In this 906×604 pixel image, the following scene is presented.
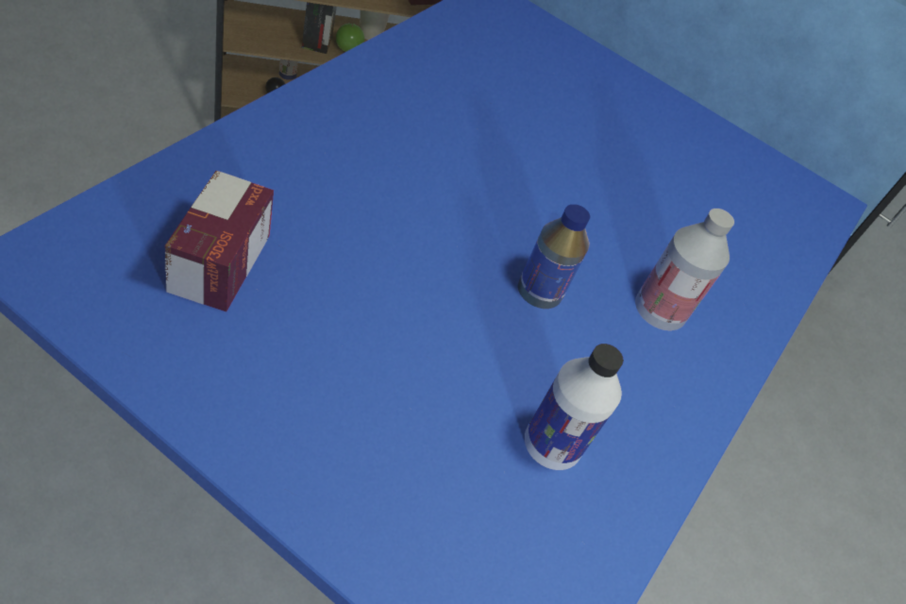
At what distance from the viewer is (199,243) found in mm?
867

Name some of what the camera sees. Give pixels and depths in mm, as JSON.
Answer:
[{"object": "bottle", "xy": [575, 408], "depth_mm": 802}]

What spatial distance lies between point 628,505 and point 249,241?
19.27 inches

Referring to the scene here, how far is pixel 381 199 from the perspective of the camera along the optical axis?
108.0cm

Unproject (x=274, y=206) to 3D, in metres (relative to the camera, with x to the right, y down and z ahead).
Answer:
(-0.219, -0.117, 1.029)

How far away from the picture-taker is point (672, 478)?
0.91 metres

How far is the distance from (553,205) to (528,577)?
1.743 ft

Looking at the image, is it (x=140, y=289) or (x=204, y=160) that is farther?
(x=204, y=160)

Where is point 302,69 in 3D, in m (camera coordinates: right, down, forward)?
(-0.429, -0.663, 2.397)

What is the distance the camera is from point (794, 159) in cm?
135.8

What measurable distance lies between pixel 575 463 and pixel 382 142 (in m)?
0.52

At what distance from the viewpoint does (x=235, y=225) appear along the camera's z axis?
893mm

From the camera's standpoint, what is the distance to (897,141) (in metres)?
1.25

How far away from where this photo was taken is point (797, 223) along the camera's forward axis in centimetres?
125.4

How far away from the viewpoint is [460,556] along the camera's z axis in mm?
798

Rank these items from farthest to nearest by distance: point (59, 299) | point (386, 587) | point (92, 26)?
point (92, 26), point (59, 299), point (386, 587)

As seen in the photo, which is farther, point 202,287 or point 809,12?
point 809,12

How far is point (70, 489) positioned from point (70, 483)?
0.041 feet
